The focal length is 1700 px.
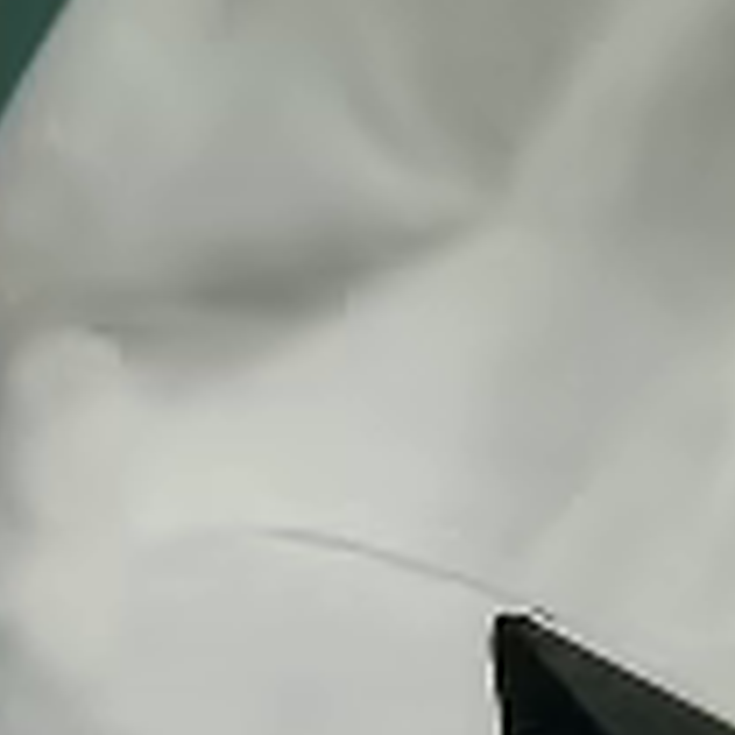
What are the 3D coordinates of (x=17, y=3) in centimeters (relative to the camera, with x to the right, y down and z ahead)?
(-3.5, -3.7, 17.0)

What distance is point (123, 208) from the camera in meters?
0.19

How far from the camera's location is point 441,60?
0.707ft

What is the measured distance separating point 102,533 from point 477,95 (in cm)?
7.4

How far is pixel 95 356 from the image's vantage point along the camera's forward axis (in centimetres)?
20.1

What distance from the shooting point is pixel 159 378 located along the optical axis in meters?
0.21

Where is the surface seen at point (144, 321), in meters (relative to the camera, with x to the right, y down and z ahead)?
(-0.027, -0.006, 0.204)

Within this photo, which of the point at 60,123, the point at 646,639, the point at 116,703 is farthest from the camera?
the point at 646,639

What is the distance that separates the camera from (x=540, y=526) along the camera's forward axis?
28.1 cm

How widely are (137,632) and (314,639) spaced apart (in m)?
0.04

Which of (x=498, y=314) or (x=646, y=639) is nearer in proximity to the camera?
(x=498, y=314)

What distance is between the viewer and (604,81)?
0.24 m

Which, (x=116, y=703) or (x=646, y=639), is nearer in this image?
(x=116, y=703)

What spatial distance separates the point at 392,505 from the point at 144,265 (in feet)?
0.23

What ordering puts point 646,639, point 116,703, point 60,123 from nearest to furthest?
point 60,123, point 116,703, point 646,639

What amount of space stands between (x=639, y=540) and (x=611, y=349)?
0.149ft

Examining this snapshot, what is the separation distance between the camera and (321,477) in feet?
0.78

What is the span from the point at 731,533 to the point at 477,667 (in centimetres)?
6.1

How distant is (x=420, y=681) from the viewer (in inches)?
10.98

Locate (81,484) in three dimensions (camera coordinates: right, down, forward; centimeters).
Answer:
(-3.5, 1.4, 20.8)

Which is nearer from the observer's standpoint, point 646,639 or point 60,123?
point 60,123

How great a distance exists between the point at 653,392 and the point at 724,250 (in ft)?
0.08

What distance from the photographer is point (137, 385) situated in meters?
0.21
